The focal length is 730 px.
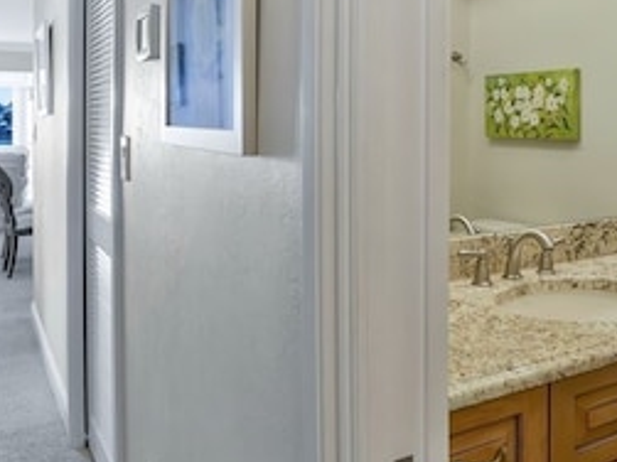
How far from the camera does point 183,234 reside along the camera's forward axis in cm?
158

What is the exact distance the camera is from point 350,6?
800 millimetres

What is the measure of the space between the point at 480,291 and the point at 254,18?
101 cm

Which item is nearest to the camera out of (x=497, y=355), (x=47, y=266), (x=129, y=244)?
(x=497, y=355)

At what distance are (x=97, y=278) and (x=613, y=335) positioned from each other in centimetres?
221

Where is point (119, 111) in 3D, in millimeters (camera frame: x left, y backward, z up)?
(521, -2134, 348)

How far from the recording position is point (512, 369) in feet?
4.14

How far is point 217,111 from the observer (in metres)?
1.25

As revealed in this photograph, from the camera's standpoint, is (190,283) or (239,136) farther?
(190,283)

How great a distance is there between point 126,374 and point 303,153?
149 cm

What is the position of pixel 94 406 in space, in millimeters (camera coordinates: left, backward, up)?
(830, -3237, -682)

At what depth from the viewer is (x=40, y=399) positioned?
392 cm

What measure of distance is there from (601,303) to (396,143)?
1.27m

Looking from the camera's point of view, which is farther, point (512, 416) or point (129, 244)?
point (129, 244)

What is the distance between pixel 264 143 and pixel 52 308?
324 centimetres

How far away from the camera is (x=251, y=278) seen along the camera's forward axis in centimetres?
120

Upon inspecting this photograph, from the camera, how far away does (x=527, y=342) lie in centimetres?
140

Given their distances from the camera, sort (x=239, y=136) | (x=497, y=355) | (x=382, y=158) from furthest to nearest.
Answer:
(x=497, y=355) → (x=239, y=136) → (x=382, y=158)

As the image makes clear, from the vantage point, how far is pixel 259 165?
113 cm

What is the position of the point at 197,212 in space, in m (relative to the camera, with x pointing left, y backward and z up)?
(0.20, -1.46, 0.04)

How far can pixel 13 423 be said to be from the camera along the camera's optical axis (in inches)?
144

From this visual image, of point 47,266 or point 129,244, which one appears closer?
point 129,244

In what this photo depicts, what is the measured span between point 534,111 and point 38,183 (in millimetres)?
3436
